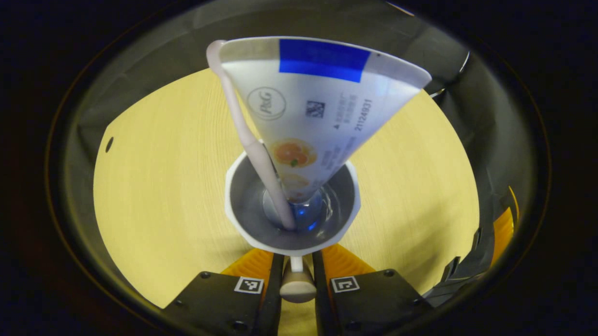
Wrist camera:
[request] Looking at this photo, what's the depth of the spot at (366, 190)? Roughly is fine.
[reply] 20 cm
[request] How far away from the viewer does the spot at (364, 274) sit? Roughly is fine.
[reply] 7 cm
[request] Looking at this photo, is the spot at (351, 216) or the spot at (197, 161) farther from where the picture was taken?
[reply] The spot at (197, 161)
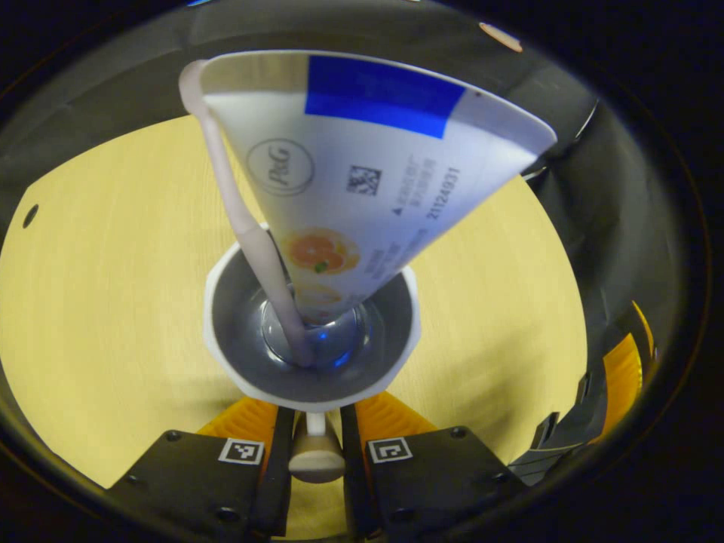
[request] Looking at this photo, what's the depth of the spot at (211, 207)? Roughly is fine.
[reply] 21 cm
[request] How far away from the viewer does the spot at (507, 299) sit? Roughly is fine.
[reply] 29 cm
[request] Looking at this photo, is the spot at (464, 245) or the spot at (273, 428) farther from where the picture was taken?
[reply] The spot at (464, 245)
